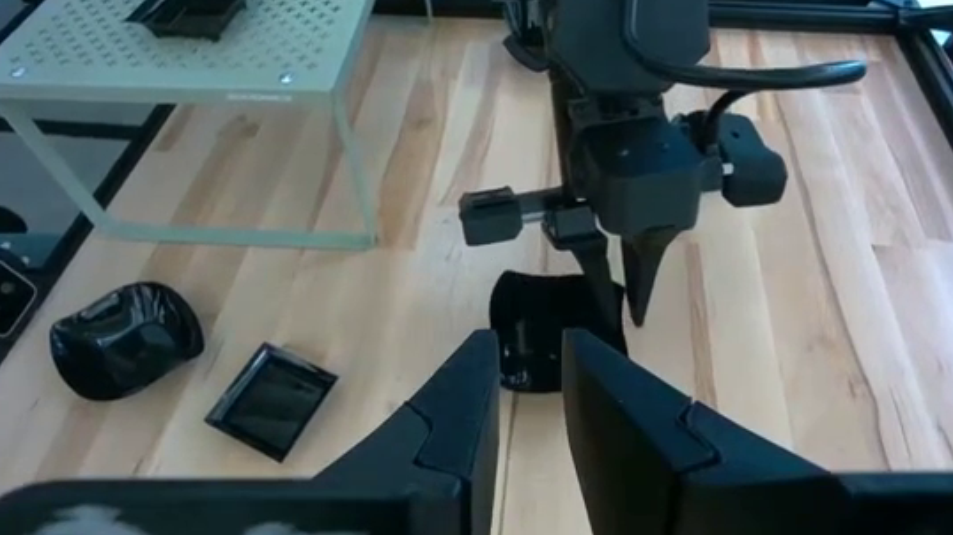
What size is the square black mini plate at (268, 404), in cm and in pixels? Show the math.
True size ~ 6.0 cm
Edges: (243, 440), (299, 358)
Size in the image = sqrt((299 - 243)**2 + (440 - 358)**2) = 99 px
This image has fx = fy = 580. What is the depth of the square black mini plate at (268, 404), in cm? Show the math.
Depth = focal length * true size / size in the image = 580 * 6.0 / 99 = 35.2 cm
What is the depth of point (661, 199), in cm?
26.9
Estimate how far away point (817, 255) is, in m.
0.435
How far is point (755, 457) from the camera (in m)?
0.060
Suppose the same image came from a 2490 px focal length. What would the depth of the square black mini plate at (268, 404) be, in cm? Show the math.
Depth = focal length * true size / size in the image = 2490 * 6.0 / 99 = 150.9 cm
